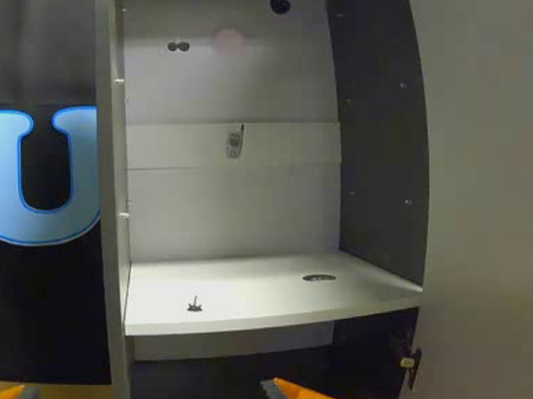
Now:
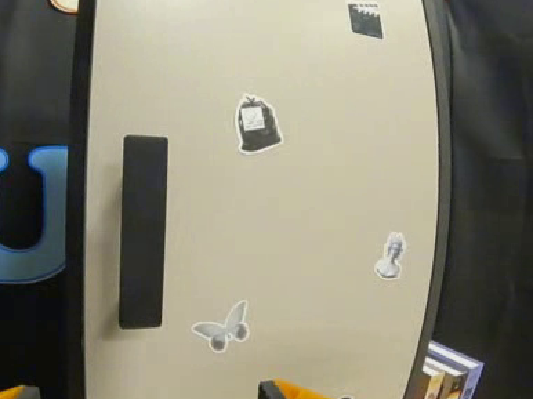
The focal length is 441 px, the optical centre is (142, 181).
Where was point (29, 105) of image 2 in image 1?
[51, 71]
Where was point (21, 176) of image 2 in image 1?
[47, 138]
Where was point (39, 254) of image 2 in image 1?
[69, 213]
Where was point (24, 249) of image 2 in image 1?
[54, 209]
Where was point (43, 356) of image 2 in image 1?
[81, 321]
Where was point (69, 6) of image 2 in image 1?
out of view
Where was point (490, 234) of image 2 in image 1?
hidden
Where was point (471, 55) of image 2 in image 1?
hidden
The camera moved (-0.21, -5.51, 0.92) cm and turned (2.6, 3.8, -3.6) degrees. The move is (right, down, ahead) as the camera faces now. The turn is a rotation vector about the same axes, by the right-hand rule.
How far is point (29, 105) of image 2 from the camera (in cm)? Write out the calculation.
Match in image 1: (51, 71)
Lens distortion: too large to triangulate
Estimated depth: about 85.2 cm
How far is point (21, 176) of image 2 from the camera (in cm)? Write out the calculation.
Match in image 1: (47, 138)
Lens distortion: too large to triangulate
Estimated depth: about 84.0 cm
